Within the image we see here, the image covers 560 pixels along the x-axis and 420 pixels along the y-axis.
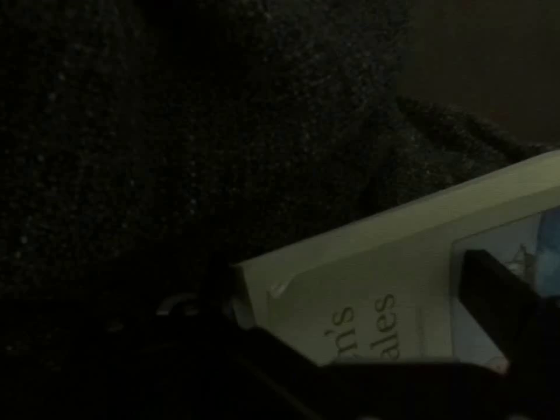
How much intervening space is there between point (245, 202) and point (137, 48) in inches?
2.58

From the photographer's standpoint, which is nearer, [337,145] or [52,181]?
[52,181]

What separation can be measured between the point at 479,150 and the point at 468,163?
1.2 cm

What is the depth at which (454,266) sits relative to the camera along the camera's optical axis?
168mm

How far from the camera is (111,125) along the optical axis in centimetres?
12.1

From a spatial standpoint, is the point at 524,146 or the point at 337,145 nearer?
the point at 337,145

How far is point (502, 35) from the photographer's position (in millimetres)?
312

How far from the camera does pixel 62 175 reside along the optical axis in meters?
0.119

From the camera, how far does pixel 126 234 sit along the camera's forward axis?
0.134 m

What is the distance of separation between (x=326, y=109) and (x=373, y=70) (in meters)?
0.033

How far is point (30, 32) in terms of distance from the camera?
0.104 meters

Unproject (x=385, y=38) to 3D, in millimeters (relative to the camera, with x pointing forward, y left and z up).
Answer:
(186, -45, 74)

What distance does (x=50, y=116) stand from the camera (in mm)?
114

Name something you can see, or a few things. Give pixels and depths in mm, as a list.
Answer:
- book (295, 303): 152 mm

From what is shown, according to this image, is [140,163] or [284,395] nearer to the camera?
[284,395]

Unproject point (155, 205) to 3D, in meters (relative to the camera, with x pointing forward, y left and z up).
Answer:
(0.144, 0.042, 0.001)

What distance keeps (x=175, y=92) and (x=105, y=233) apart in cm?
5.6

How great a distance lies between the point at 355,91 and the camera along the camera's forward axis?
16.5 centimetres
